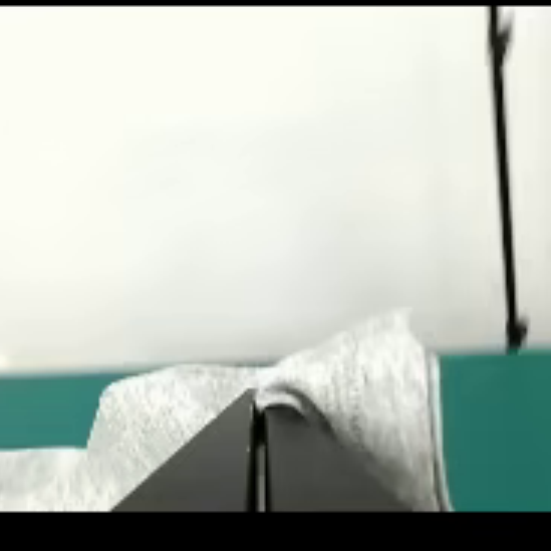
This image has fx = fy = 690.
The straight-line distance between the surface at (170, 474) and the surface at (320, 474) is 31 millimeters.
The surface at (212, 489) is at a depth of 134 millimeters.
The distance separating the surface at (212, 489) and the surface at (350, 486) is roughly 27 millimeters.
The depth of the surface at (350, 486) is 135 millimeters.
